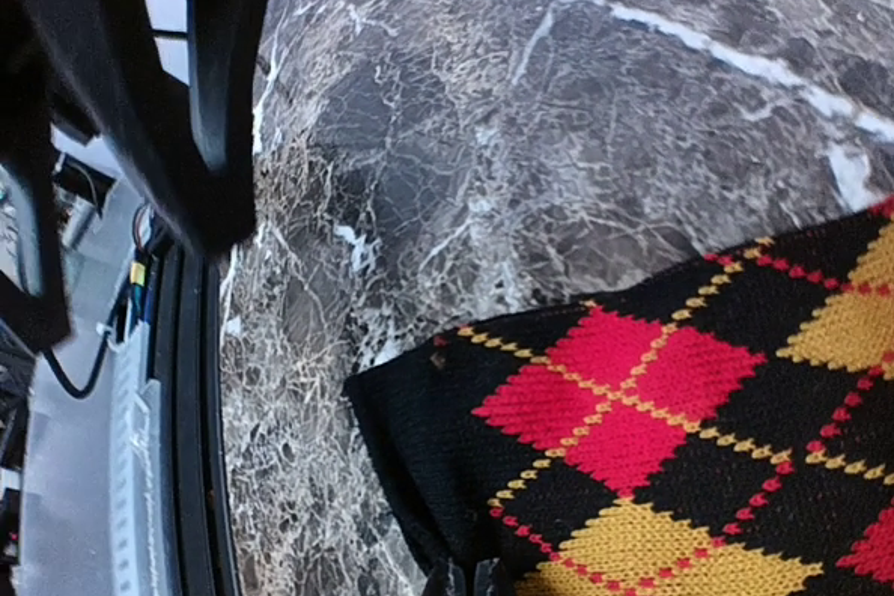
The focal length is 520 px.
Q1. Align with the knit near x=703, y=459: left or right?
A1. right

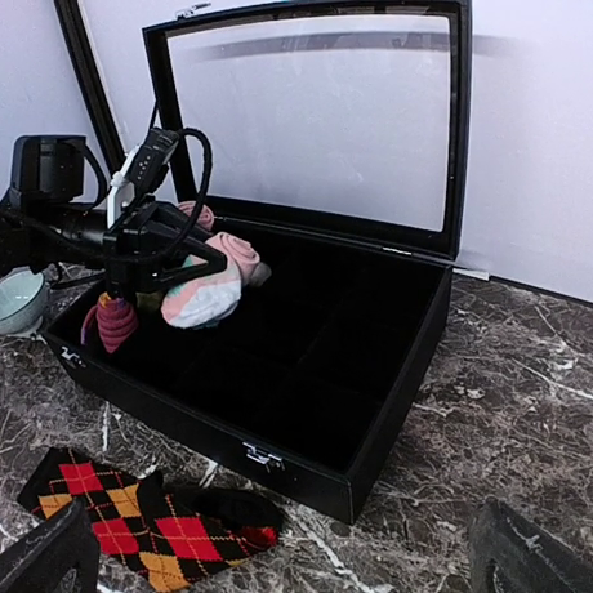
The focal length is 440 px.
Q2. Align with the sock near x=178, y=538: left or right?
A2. left

